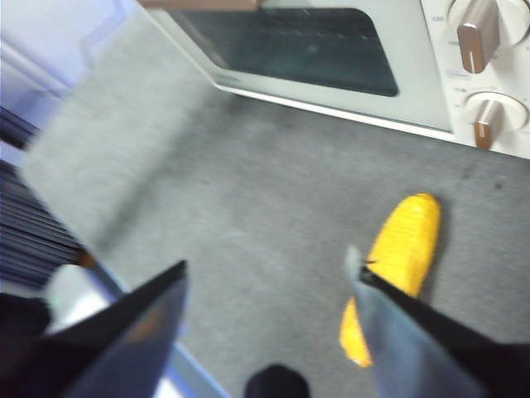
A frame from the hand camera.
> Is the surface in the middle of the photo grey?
Yes, it is grey.
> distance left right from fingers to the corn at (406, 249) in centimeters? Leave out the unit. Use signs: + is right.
9.8
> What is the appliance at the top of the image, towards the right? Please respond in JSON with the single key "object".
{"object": "toaster oven"}
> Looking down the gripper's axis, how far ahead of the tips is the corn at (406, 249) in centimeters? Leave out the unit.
12.5
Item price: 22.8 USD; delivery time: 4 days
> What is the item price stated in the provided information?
22.8 USD
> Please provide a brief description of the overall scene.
The photo looks down on a grey surface holding a yellow, elongated object that resembles an ear of corn. A light-coloured toaster oven with a dark window and knobs stands along the top edge. Blurred dark parts of what appears to be a gripper are visible at the bottom, and the left side is out of focus.
